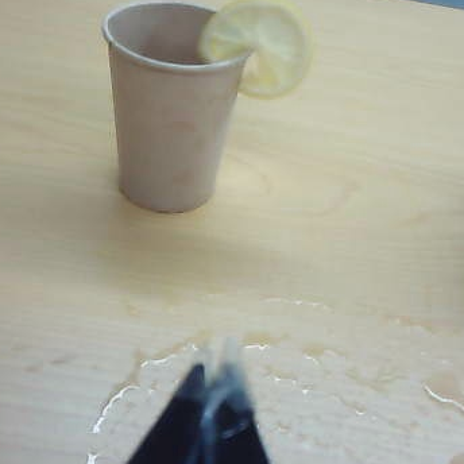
Prompt: If the gripper moves right in the camera's view, relative to the beige paper cup is it heading toward it or away from it?
Options: away from it | toward it
Response: away from it

Prompt: Swiping the beige paper cup toward the gripper: left or right, from the camera's view?
Options: left | right
Response: right

